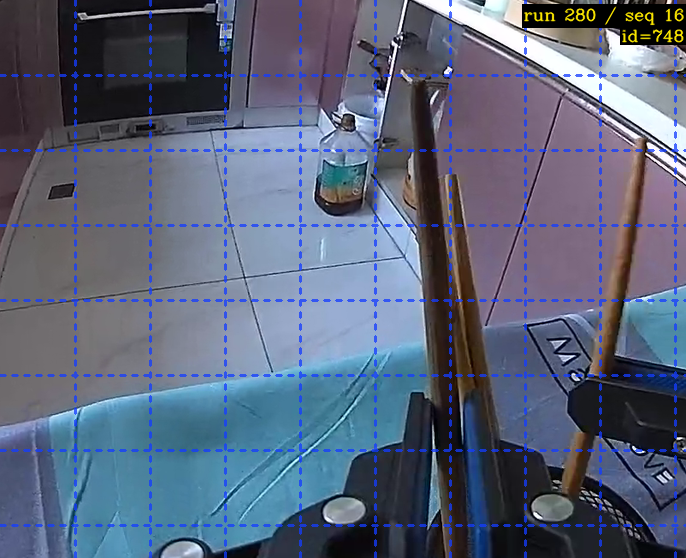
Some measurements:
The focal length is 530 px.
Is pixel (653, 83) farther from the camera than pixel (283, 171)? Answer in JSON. {"result": false}
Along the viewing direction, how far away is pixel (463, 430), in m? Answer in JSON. {"result_m": 0.11}
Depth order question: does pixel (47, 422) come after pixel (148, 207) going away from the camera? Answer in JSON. {"result": false}
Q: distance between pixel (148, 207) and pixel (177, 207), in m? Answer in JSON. {"result_m": 0.11}
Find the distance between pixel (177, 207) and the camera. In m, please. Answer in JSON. {"result_m": 1.77}
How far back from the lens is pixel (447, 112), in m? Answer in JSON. {"result_m": 1.29}
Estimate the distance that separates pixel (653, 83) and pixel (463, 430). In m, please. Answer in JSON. {"result_m": 0.97}
